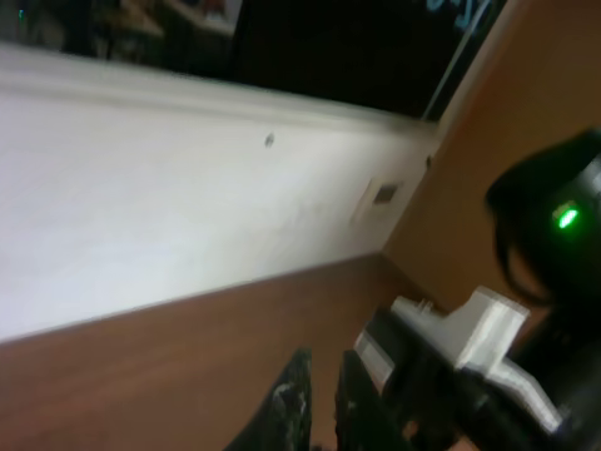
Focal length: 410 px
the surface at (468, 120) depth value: 1000 millimeters
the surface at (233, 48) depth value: 1407 millimeters
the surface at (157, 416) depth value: 579 millimeters
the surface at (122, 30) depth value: 2302 millimeters
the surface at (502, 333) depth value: 150 millimeters
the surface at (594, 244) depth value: 168 millimeters
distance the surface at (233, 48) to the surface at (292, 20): 300 millimeters
